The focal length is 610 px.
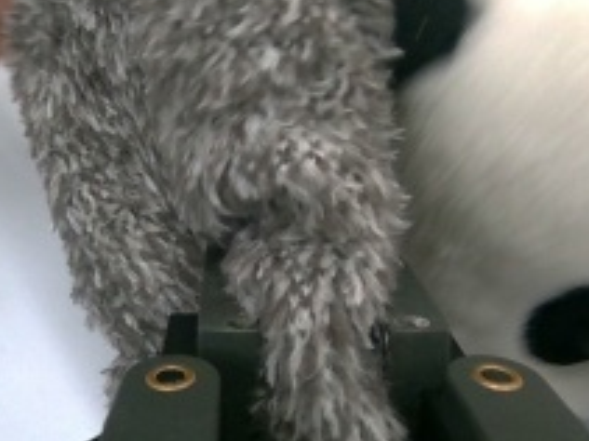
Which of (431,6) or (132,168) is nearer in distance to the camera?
(132,168)

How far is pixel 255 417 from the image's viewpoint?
7.7 centimetres

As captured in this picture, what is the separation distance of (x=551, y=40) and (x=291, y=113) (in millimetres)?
54

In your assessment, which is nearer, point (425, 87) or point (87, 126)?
point (87, 126)

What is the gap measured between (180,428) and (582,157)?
8.7 centimetres

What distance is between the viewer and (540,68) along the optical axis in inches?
4.37

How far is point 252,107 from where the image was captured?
0.085m

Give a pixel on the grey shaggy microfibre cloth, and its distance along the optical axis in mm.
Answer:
(216, 146), 87 mm

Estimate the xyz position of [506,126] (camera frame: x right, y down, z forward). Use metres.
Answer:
(0.039, -0.017, 0.116)

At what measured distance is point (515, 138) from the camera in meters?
0.116

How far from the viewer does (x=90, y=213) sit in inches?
3.74

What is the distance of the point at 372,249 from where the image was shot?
82mm

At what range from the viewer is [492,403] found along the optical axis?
6.8cm

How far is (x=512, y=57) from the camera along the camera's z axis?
11.3 centimetres

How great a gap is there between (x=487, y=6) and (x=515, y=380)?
0.236ft

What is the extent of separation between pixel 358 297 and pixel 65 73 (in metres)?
0.057

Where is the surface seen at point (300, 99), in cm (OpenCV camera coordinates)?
(0.1, -1.7, 8.4)

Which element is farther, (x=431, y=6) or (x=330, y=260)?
(x=431, y=6)
